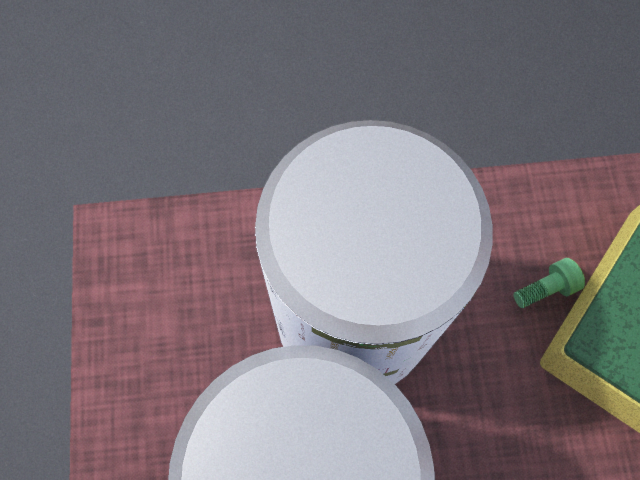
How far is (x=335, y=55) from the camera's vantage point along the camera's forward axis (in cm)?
124.0

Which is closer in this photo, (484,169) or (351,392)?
(351,392)

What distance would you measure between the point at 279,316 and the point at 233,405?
5.1 cm

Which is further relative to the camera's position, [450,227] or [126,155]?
[126,155]

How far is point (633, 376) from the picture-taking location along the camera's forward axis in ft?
0.859

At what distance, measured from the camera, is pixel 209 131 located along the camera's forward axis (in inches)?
46.87

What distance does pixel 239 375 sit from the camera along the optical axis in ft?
0.585

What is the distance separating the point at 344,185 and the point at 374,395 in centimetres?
5.8

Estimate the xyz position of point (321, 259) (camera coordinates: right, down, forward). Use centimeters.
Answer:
(0.0, 0.5, 18.8)

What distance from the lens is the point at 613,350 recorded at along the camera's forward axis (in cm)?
26.5

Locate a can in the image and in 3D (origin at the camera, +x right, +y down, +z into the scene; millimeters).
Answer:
(372,242), at (14, 1, 190)

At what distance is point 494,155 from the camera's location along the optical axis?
1177mm

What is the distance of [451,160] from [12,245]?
1.066 metres

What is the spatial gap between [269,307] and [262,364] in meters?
0.130

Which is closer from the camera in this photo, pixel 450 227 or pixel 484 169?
pixel 450 227

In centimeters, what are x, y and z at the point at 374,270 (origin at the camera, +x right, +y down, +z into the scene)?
(1.5, 0.8, 18.7)

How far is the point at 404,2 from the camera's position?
1.276 metres

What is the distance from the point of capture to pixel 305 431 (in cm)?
17.4
